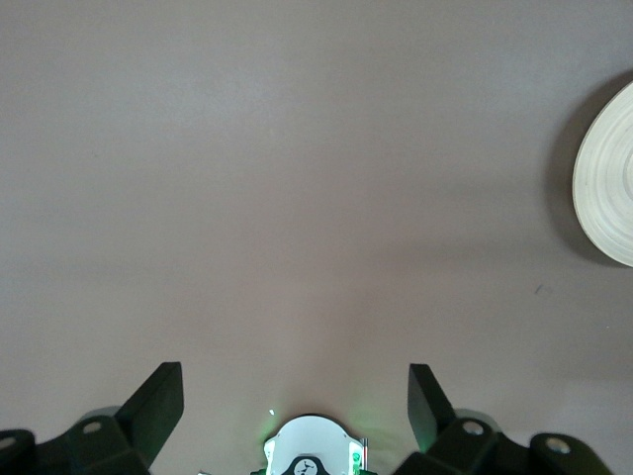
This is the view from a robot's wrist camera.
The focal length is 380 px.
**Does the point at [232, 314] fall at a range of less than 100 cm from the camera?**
Yes.

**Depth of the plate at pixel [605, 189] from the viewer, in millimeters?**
I'd estimate 552 mm.

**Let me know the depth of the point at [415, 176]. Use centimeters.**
It's about 58.5 cm away.

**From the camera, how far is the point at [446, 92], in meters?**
0.550 m.

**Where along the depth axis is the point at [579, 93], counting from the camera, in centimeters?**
It's about 54.0 cm away.

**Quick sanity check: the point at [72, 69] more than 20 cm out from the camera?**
Yes.

